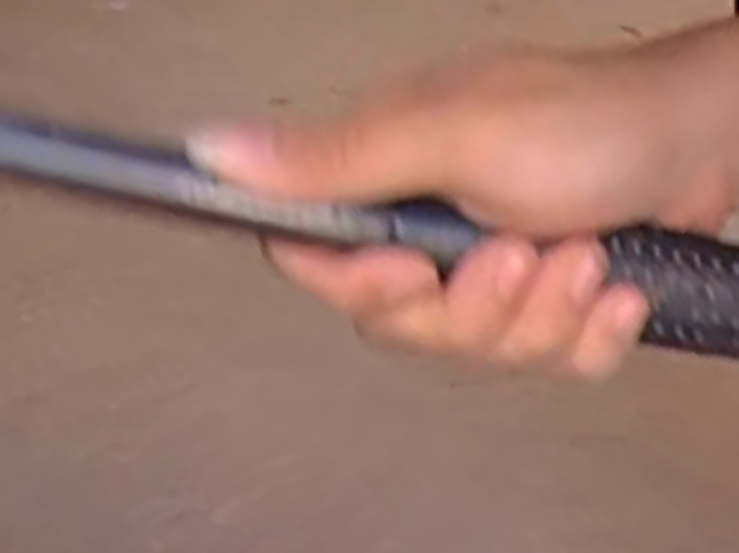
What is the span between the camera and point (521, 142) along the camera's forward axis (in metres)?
0.283

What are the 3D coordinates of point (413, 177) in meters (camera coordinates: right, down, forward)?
(0.010, -0.023, 0.291)

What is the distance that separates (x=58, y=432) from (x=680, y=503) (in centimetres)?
39.1

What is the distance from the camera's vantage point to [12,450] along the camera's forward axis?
2.574ft

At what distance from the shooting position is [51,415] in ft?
2.694

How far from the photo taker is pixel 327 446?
2.553ft

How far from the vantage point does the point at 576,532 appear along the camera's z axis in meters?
0.697

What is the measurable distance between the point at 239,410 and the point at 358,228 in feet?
1.736

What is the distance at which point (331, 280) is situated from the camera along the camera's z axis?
0.303 m

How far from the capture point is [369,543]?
0.703m

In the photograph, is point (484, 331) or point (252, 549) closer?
point (484, 331)

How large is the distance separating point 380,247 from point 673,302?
77 mm

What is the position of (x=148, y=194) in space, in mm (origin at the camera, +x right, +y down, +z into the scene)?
(-52, -19, 295)

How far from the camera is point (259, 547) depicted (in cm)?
69.3

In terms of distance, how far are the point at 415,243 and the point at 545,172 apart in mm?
37

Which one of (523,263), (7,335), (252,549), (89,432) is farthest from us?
(7,335)

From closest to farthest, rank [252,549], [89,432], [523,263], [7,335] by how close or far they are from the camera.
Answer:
[523,263] < [252,549] < [89,432] < [7,335]

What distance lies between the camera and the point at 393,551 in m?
0.693

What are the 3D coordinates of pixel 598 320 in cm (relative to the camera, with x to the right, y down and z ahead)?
(5.6, 1.1, 30.8)

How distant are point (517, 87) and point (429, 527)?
1.516 feet

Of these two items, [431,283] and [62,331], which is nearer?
[431,283]

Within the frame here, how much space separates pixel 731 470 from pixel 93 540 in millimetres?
373

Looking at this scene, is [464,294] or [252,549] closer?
[464,294]
